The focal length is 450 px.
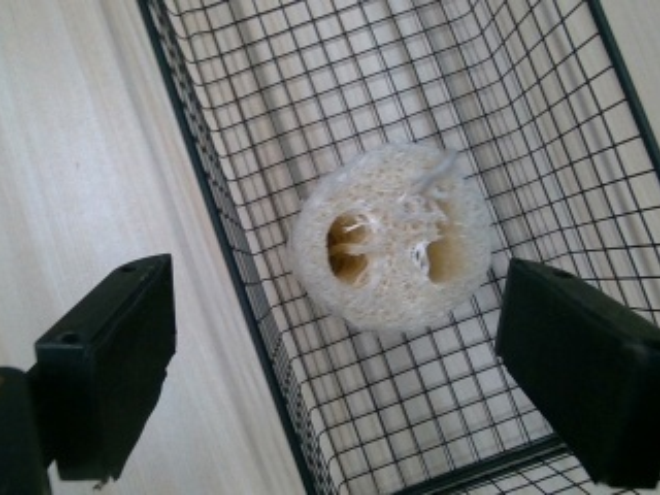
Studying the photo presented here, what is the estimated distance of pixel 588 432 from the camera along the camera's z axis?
0.076m

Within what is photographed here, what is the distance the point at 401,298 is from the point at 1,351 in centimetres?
20.1

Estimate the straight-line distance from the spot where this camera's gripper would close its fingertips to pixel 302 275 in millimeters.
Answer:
36

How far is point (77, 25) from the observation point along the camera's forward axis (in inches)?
8.77

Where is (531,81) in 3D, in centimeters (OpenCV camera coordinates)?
(10.2, -8.5, 23.7)

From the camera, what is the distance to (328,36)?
0.757 ft

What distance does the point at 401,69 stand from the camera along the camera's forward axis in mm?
232

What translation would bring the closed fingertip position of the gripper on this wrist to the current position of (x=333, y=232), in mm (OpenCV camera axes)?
(2, -12, 36)

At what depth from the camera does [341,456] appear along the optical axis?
220 mm

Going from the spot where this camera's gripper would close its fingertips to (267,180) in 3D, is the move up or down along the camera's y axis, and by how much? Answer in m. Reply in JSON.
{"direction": "up", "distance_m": 0.040}

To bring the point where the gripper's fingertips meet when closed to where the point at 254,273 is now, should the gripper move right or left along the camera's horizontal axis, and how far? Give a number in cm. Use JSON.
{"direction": "left", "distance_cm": 3.7}

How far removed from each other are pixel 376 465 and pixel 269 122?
17.8 centimetres

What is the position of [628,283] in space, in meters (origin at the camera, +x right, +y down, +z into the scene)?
(0.146, 0.018, 0.233)

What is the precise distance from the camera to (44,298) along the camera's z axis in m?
0.213

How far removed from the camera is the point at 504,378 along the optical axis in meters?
0.228

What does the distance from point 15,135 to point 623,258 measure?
31.4 cm

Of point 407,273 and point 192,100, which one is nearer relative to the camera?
point 407,273

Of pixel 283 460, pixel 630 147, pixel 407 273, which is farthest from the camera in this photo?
pixel 630 147

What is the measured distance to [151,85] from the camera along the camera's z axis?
224 millimetres

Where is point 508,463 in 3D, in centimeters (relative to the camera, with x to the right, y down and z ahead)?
(8.7, 10.6, 22.6)

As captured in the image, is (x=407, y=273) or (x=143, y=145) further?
(x=143, y=145)

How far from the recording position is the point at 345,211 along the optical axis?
0.469 ft

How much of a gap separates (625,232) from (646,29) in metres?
0.105

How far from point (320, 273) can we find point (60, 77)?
18.4 cm

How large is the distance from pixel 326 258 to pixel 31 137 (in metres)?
0.179

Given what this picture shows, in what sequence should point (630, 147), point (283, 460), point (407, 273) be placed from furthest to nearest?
point (630, 147) → point (283, 460) → point (407, 273)
